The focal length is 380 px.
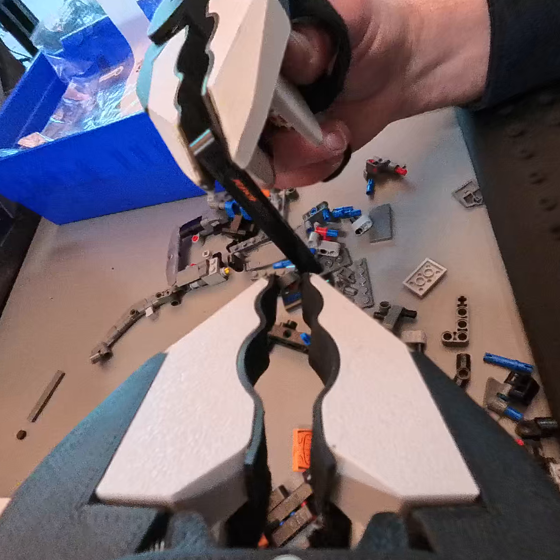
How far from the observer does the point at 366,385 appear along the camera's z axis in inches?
3.24

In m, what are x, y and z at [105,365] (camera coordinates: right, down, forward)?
(-0.153, 0.077, 0.330)

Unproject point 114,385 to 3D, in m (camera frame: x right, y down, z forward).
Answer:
(-0.138, 0.091, 0.313)

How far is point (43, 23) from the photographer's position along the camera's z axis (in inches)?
18.77

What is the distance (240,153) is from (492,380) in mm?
177

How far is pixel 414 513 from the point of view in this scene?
0.057m

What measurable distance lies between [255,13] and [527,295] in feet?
0.620

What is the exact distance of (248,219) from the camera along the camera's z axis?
327 mm

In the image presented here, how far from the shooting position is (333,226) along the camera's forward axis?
0.307 m

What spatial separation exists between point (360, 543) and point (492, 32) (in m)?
0.272

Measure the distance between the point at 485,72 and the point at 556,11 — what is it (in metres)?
0.041

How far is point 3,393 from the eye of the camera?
0.366 meters

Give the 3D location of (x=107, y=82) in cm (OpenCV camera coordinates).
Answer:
(-20.1, -22.7, 47.9)

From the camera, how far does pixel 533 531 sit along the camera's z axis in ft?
0.175

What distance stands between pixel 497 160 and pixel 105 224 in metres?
0.392

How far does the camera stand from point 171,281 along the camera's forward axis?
33.0 centimetres

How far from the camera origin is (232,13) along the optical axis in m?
0.138
